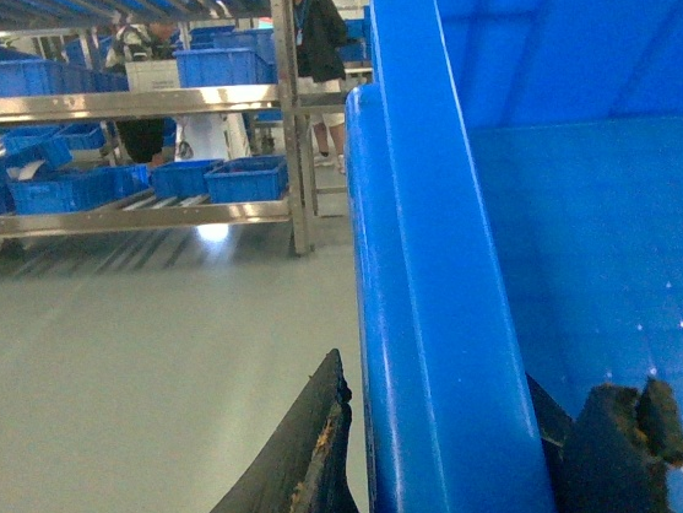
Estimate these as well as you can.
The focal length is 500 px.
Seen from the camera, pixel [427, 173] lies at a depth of 8.8 centimetres.
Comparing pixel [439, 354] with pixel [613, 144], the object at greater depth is pixel [613, 144].
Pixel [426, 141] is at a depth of 9.1 centimetres.
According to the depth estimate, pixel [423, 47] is 10.6 centimetres from the camera.
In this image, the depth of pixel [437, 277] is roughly 7.9 centimetres.
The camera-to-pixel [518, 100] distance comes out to 26.7 centimetres.
